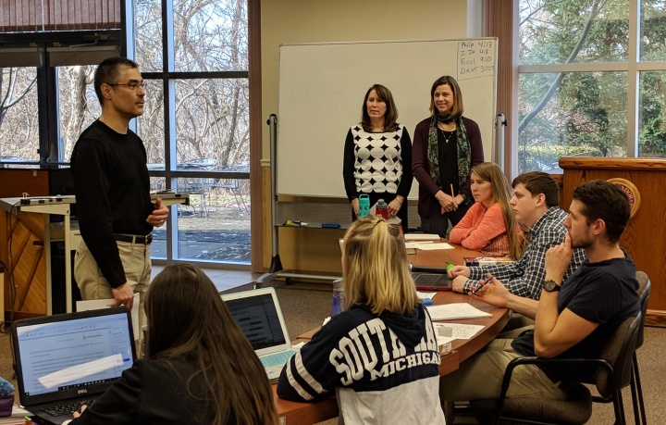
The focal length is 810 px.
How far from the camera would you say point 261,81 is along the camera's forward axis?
754 centimetres

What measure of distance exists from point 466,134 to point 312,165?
1915 mm

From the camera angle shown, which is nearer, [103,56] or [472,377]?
[472,377]

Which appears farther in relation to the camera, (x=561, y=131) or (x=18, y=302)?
(x=561, y=131)

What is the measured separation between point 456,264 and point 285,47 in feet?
11.8

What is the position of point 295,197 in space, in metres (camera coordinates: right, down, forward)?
(-0.34, -0.14, 7.44)

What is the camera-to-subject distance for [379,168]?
547cm

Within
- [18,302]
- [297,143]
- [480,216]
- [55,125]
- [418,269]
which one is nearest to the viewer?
[418,269]

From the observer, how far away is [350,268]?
2.24 m

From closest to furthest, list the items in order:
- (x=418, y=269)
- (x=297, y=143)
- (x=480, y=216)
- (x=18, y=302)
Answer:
(x=418, y=269) → (x=480, y=216) → (x=18, y=302) → (x=297, y=143)

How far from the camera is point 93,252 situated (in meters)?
3.00

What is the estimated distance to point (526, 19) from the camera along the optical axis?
23.3ft

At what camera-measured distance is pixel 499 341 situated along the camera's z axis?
325 cm

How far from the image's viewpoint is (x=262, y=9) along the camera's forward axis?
292 inches

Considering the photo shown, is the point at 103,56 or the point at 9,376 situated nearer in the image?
the point at 9,376

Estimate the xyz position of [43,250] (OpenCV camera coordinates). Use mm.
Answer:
(-2035, 266, 5688)

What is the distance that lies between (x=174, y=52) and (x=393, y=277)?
642cm

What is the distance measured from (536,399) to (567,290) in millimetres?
398

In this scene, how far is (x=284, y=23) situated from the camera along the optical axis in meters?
7.34

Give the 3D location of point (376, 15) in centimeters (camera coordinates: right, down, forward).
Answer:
(38, -171, 705)

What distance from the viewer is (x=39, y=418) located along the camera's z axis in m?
2.11

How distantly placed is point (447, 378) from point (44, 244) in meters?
3.57

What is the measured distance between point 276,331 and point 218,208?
5.81 m
